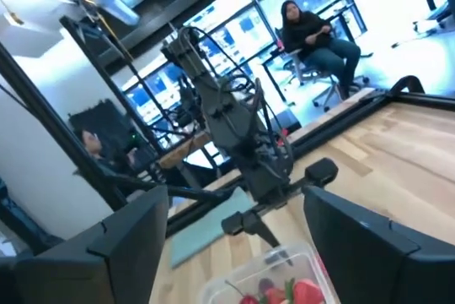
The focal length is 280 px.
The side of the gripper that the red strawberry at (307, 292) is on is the right.
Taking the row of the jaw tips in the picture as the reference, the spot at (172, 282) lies below it.
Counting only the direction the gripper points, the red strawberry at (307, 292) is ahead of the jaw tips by 13.7 cm.
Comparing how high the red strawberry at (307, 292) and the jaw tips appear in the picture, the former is lower.
